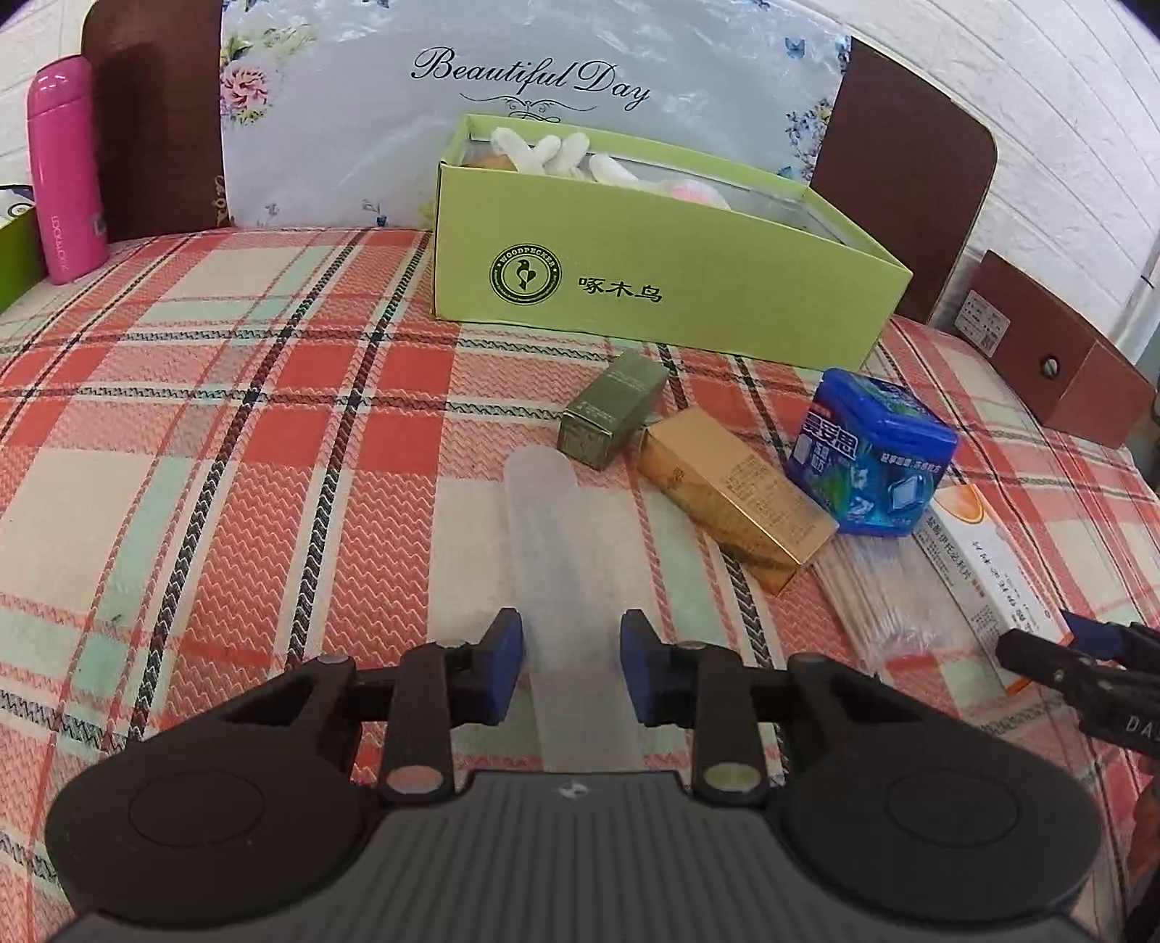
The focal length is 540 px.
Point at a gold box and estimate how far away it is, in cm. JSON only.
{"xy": [747, 505], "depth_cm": 19.2}
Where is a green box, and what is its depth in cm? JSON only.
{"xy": [521, 244], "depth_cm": 24.4}
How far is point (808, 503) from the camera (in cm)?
19.4
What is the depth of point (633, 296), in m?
0.273
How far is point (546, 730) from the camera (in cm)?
13.5
